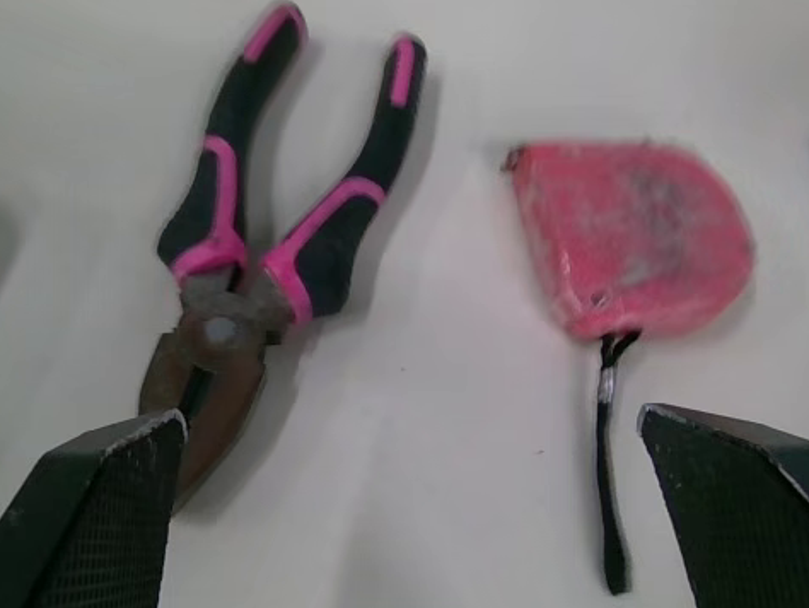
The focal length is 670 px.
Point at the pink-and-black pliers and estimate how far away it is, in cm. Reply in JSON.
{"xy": [241, 303], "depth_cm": 15.4}
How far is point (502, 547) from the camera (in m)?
0.15
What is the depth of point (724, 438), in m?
0.08
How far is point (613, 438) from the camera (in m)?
0.16
